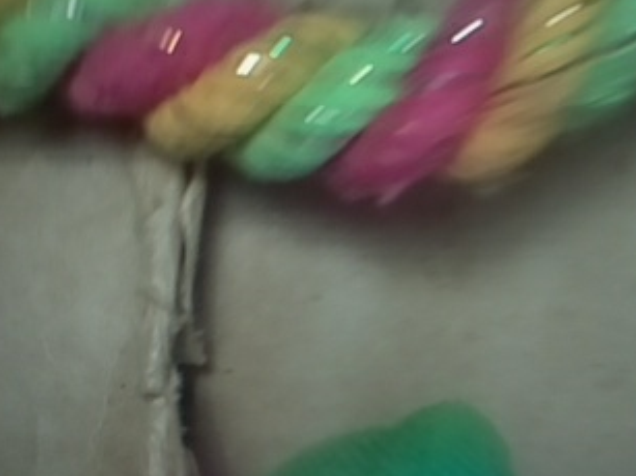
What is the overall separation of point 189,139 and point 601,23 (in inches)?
1.72

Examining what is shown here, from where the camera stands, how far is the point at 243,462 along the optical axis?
0.329 feet

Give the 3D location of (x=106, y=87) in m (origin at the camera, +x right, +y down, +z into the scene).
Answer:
(-0.023, -0.016, 0.078)

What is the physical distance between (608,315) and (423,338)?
2.9cm

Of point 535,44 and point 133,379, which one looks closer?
point 535,44

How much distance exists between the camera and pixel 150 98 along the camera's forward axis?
7.7 cm

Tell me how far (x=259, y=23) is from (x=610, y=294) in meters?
0.067

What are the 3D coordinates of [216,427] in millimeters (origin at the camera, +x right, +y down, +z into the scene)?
(-15, 28, 100)

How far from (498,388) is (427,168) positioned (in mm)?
47

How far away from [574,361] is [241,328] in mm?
52

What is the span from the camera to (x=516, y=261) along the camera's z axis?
103 millimetres

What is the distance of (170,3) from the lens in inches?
3.01

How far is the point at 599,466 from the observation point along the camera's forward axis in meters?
0.104

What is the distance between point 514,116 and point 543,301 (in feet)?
0.147

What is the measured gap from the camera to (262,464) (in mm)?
101

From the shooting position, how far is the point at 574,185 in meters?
0.104

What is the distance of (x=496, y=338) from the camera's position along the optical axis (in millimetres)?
103

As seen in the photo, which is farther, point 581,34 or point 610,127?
point 610,127

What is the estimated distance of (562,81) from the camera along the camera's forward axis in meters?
0.066

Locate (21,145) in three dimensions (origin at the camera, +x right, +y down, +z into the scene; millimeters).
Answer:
(-40, -12, 94)

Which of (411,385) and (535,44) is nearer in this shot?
(535,44)
